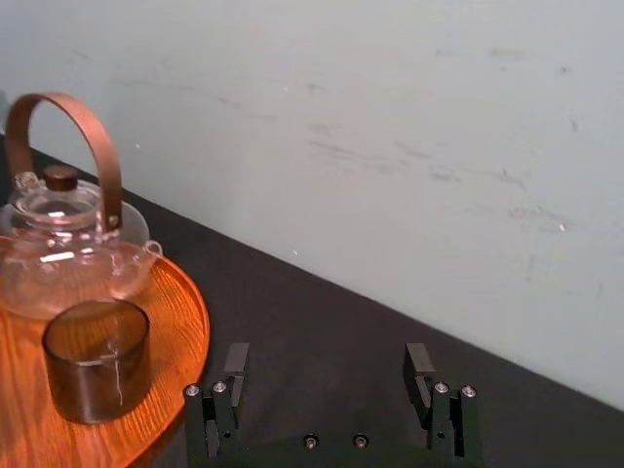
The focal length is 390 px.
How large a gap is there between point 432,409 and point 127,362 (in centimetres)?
20.1

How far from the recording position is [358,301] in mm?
458

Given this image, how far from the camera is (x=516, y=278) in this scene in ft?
1.291

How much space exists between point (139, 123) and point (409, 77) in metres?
0.386

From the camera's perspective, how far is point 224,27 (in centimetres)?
44.4

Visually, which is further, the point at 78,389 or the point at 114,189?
the point at 114,189

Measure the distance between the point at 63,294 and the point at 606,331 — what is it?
0.499m

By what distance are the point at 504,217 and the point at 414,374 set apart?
0.894ft

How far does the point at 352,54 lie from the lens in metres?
0.392

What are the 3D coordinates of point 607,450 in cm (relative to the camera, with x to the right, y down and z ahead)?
(25.3, 18.2, 32.8)

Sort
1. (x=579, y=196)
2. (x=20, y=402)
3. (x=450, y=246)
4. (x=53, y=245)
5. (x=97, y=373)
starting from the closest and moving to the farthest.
(x=97, y=373), (x=20, y=402), (x=53, y=245), (x=579, y=196), (x=450, y=246)

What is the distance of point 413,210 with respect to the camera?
1.369ft

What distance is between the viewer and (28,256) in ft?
1.011

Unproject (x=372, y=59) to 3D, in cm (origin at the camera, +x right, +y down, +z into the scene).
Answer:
(5.9, -18.2, 38.5)

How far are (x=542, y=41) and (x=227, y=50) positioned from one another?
327 mm

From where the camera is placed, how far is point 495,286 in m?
0.405

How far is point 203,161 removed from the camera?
0.521m

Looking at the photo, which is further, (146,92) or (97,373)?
(146,92)

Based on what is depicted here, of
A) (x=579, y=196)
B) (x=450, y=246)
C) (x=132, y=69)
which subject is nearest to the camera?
(x=579, y=196)

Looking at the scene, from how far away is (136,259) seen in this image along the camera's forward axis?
33.8 centimetres

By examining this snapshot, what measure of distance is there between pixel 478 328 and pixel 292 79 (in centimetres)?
34.9

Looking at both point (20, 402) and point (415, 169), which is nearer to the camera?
point (20, 402)

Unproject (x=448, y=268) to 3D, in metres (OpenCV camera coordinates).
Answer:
(0.147, 0.032, 0.422)
